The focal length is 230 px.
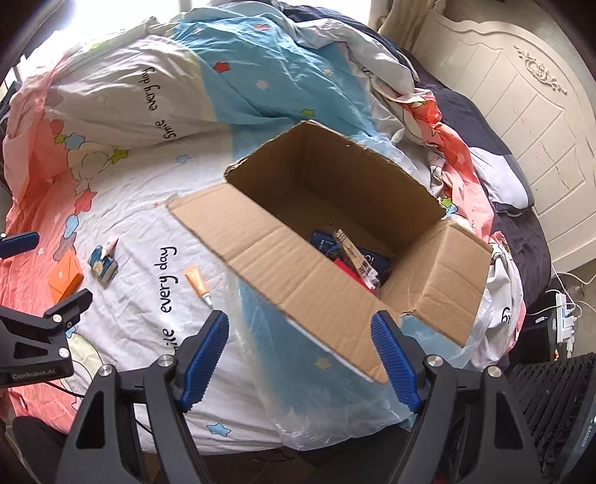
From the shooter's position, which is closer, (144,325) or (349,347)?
(349,347)

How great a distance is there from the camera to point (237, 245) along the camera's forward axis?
179mm

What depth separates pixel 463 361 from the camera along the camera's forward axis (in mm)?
280

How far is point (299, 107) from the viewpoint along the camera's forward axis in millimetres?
440

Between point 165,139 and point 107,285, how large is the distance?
1.151 feet

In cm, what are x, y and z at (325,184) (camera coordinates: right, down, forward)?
(4.8, -12.3, 38.8)

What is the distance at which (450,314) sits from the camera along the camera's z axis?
200 millimetres

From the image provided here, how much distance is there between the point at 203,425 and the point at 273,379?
0.144 meters

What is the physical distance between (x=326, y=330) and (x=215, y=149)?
45.7 centimetres

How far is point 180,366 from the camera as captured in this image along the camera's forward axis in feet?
0.232

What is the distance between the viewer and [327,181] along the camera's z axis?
1.241 feet

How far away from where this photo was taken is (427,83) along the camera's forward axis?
26.41 inches

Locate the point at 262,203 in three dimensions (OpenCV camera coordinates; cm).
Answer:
(-5.8, -8.2, 35.6)

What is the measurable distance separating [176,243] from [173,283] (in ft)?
0.239

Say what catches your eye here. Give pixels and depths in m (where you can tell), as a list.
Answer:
- cardboard box [283, 257]: 0.190 m
- cream headboard [514, 112]
- dark sheet [522, 231]
- pale printed packet [358, 257]: 0.333 m

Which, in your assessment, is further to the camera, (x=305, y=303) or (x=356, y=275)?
(x=356, y=275)

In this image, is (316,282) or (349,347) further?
(316,282)

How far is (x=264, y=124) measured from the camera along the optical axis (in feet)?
1.543
